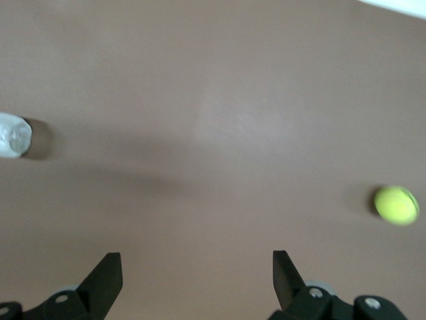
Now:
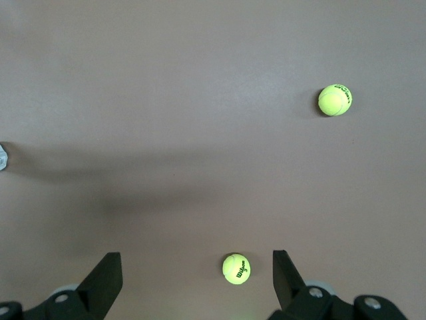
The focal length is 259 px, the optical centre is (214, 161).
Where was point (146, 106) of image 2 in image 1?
[184, 146]
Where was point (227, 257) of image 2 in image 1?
out of view
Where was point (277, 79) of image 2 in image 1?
[338, 161]
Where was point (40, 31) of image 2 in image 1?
[86, 21]
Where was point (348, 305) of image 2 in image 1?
on the gripper
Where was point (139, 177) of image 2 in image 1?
[149, 225]
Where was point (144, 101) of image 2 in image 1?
[184, 140]
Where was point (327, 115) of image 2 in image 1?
[377, 214]
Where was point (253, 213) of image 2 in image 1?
[267, 299]
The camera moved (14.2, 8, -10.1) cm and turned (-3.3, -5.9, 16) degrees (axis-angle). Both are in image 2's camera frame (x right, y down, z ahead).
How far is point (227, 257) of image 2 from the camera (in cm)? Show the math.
Same point in image 1: out of view, so can't triangulate
Depth by eye ≈ 64.0 cm
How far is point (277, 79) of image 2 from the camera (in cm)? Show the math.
Same point in image 1: (338, 161)
Lens distortion: small
With the camera's turn undone = (338, 161) rotated by (3.3, 5.9, -16) degrees = (366, 106)
Parallax in x = 366 - 277 = 89 px
Pixels from centre = 366 - 214 = 152 px
Depth = (focal length × move right - pixels from centre × move ahead) / parallax = (259 × 14.2 - 152 × (-10.1)) / 89 = (3677.8 - (-1535.2)) / 89 = 5213 / 89 = 58.6 cm
